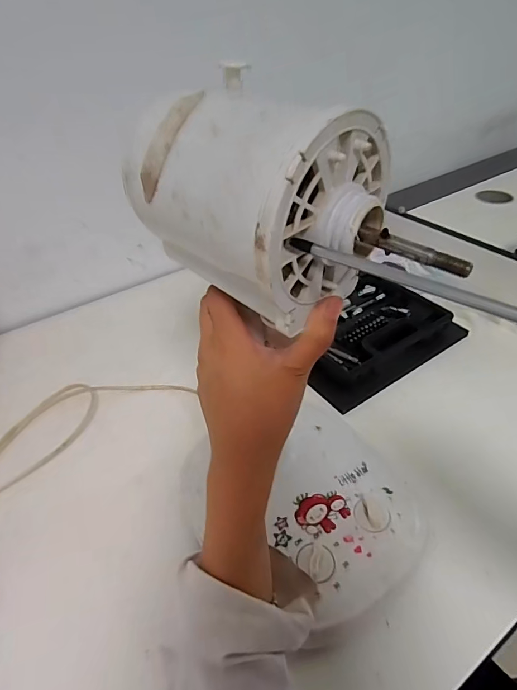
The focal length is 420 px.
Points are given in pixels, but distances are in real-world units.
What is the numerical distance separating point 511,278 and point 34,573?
66.9cm

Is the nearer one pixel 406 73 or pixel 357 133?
pixel 357 133

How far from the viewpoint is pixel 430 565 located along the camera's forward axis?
1.230ft

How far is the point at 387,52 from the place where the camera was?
1.30 m

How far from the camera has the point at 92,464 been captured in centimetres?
46.6

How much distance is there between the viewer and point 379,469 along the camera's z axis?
1.320 feet

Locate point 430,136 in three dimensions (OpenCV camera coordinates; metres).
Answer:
(0.577, -0.699, 1.404)

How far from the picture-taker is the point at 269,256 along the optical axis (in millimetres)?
186

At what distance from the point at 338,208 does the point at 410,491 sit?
29.1 cm

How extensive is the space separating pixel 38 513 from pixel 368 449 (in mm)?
346

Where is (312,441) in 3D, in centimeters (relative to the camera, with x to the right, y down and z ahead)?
(5.5, 9.9, 42.7)

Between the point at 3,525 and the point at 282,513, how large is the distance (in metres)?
0.28

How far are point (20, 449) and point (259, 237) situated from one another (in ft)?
1.47

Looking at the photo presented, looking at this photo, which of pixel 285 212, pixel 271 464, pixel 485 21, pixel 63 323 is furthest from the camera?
pixel 485 21

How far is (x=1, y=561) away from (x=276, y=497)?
267 millimetres

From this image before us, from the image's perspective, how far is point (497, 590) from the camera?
354 mm

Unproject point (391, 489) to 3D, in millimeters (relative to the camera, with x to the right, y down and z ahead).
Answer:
(121, 132, 383)

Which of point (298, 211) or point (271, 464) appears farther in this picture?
point (271, 464)

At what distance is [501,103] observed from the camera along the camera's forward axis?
130.5cm

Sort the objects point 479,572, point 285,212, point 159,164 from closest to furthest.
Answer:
1. point 285,212
2. point 159,164
3. point 479,572

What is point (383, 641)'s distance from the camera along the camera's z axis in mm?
333

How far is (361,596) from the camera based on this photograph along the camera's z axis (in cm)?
32.1

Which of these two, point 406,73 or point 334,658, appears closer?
point 334,658
